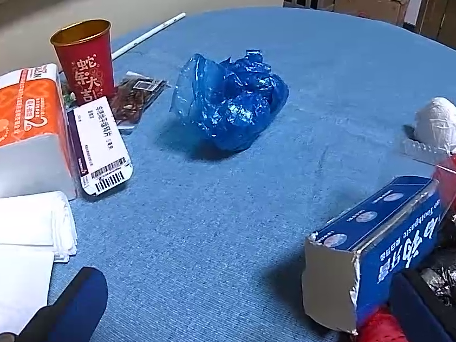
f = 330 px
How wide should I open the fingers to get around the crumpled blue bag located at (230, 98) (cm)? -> 8.9 cm.
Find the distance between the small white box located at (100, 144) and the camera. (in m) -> 0.270 m.
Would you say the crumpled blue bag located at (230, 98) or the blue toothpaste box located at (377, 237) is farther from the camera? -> The crumpled blue bag.
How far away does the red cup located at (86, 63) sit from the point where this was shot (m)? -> 0.307 m.
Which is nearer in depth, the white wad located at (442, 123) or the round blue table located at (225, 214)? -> The round blue table.
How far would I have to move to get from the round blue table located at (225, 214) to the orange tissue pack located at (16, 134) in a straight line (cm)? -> 16.9 cm.
